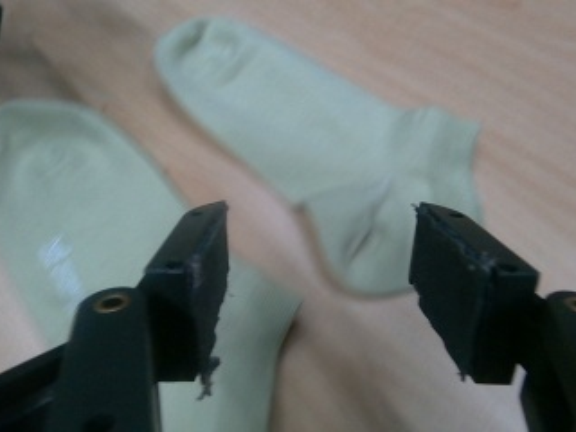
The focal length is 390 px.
[request] Distance of the spot at pixel (389,58) from the lens? Reply in plain English.
[reply] The depth is 22.0 cm.
[request] Determine whether the spot at pixel (134,225) or the spot at pixel (517,339) is closer to the camera. Reply in plain English.
[reply] The spot at pixel (517,339) is closer to the camera.
[request] depth of the spot at pixel (515,132)
Reply in plain English.
[reply] I'd say 19.4 cm.
[request] How far is the spot at pixel (148,296) from me, looking through this camera? Reply in plain English.
[reply] The spot at pixel (148,296) sits about 7.1 cm away.
[request] If you measured straight from the spot at pixel (517,339) to the spot at pixel (301,38) with a ruler, what would you get? Reply in plain English.
[reply] 20.6 cm
